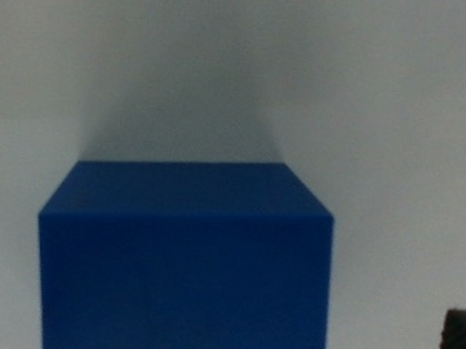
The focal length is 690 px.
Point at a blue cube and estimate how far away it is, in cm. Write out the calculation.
Location: (183, 334)
Opposite edges: (43, 319), (325, 319)
Span in the image = 325 - 43 = 282 px
True span ≈ 5.2 cm
Distance from the camera = focal length · true span / span in the image = 690 · 5.2 / 282 = 12.7 cm
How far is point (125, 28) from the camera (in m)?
0.153
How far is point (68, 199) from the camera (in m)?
0.131
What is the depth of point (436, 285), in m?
0.174
